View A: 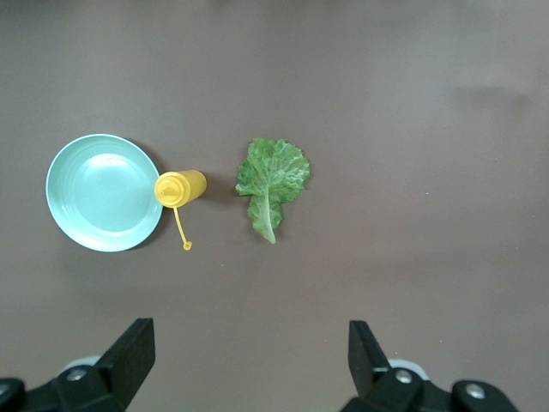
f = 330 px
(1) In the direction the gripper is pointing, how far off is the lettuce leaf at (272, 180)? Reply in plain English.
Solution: 39.6 centimetres forward.
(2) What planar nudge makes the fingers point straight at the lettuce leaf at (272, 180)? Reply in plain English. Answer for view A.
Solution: Move 0.7 centimetres right and 5.9 centimetres up to align with the lettuce leaf at (272, 180).
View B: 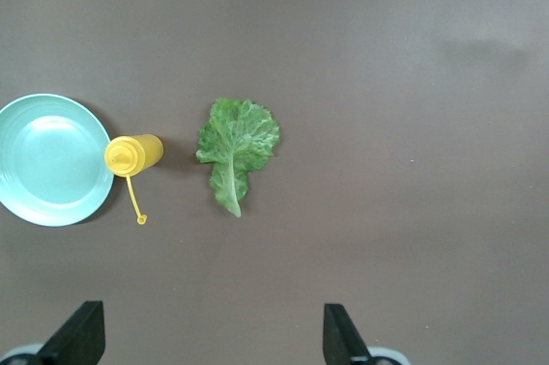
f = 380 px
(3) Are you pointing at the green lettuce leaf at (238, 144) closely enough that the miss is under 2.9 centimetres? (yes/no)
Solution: no
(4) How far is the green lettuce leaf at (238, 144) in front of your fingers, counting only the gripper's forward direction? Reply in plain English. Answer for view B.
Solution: About 39.6 centimetres.
